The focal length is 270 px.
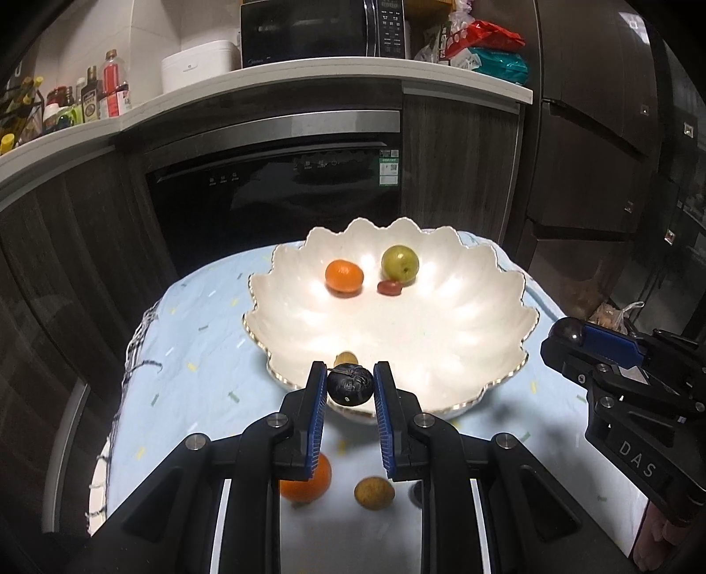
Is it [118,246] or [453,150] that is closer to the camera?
[118,246]

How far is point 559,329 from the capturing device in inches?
4.86

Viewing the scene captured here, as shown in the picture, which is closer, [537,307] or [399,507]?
[399,507]

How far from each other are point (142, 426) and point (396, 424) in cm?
26.3

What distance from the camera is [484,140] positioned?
0.506 meters

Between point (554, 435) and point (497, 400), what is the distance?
71mm

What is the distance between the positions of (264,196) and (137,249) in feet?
1.117

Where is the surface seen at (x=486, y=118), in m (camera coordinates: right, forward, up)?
(0.321, 0.468, 0.427)

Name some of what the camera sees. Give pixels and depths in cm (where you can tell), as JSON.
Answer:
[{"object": "small wrinkled dark fruit", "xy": [350, 385], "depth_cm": 11.3}, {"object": "white scalloped bowl", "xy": [463, 348], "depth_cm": 25.6}, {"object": "tan round fruit", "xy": [374, 492], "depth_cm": 14.8}, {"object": "microwave", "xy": [318, 26]}]

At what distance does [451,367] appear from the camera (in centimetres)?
24.0

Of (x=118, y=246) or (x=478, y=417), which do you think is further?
(x=118, y=246)

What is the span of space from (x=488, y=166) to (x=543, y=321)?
45.9 centimetres

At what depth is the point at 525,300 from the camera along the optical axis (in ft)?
1.035

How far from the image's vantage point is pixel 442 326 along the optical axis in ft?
0.941

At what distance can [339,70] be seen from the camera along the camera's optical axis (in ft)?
1.212

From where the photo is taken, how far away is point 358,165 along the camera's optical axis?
0.530 metres

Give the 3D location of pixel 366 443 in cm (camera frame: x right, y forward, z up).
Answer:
(1.3, 19.7, -11.6)

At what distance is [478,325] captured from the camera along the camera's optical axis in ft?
0.891
